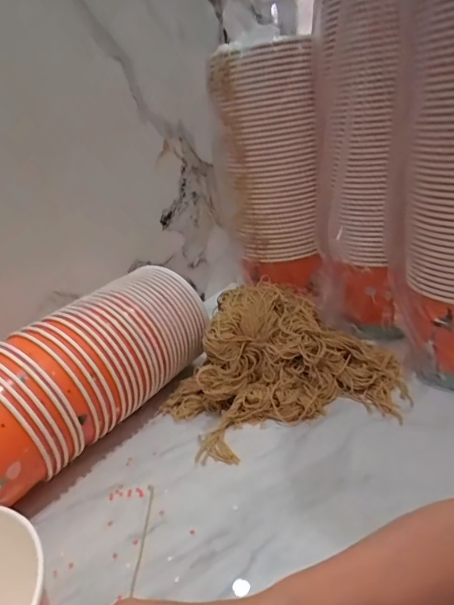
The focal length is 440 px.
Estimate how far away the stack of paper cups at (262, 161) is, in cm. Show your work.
Edges: (260, 41), (272, 281)
Actual size ≈ 37.5 cm
Apparent size = √((272 - 260)² + (281 - 41)²) = 240 px
Depth = focal length · actual size / apparent size = 440 · 37.5 / 240 = 68.8 cm
